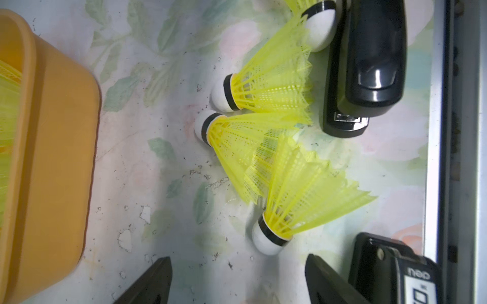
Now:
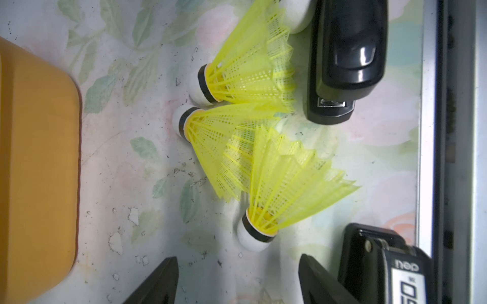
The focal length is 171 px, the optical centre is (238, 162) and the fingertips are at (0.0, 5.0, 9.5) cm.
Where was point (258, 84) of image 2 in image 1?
[285, 96]
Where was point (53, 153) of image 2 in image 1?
[72, 147]
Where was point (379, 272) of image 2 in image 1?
[392, 278]
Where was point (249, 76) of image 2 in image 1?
[277, 88]
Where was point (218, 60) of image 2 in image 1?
[245, 71]
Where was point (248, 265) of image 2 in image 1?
[259, 269]
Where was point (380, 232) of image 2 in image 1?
[390, 242]
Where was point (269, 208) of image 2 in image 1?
[289, 212]
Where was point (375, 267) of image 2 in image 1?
[388, 274]
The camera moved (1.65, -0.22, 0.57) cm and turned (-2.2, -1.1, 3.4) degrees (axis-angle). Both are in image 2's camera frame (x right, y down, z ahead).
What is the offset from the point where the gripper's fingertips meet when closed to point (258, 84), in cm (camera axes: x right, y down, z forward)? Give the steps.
Same point in image 1: (285, 96)
Lens distortion: small
Corrected for the turn = (285, 96) rotated by (2.2, 1.1, -3.4) degrees = (285, 85)
Disparity in x = 285 - 258 = 27 px
Pixels from centre = 285 - 238 = 47 px
Depth = (focal length · move right - pixels from centre · move ahead) / disparity = (171 · 1.65 - 47 · 0.57) / 27 = (282.15 - 26.79) / 27 = 255.36 / 27 = 9.5 cm
Right of the camera ≈ 1.1 cm
Down from the camera ≈ -4.0 cm
From the fingertips = (right, down, depth) - fingertips = (1.1, -4.0, 9.5) - (0.0, 5.0, 9.5) = (1.1, -9.0, 0.0) cm
Would closing now pinch that exact spot? no
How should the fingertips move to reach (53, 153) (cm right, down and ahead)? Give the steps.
Same point in image 1: (72, 147)
Lens distortion: small
Corrected for the turn = (72, 147) rotated by (2.2, 1.1, -3.4) degrees = (77, 150)
Disparity in x = 77 - 53 = 24 px
Pixels from centre = 77 - 238 = -161 px
Depth = (focal length · move right - pixels from centre · move ahead) / disparity = (171 · 1.65 - (-161) · 0.57) / 24 = (282.15 - (-91.77)) / 24 = 373.92 / 24 = 15.6 cm
Right of the camera = (x - centre x) · depth / focal length = (53 - 238) · 15.6 / 171 = -16.9 cm
Down from the camera = (y - centre y) · depth / focal length = (153 - 162) · 15.6 / 171 = -0.8 cm
From the fingertips = (right, down, depth) - fingertips = (-16.9, -0.8, 15.6) - (0.0, 5.0, 9.5) = (-16.9, -5.8, 6.1) cm
Would closing now pinch that exact spot? no
